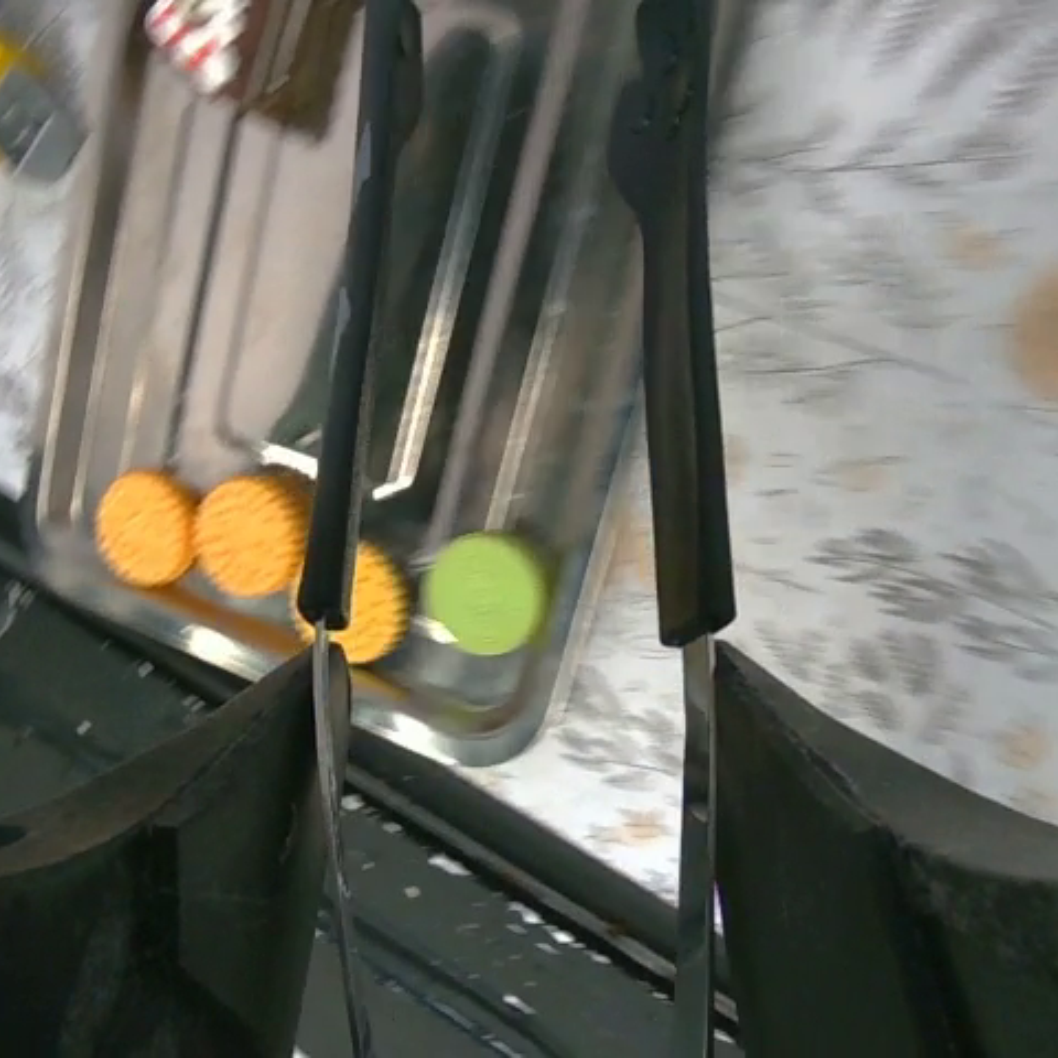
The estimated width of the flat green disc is 5.0 cm.
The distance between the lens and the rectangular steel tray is 34.5 cm.
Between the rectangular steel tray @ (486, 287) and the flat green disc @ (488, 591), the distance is 11.0 cm.
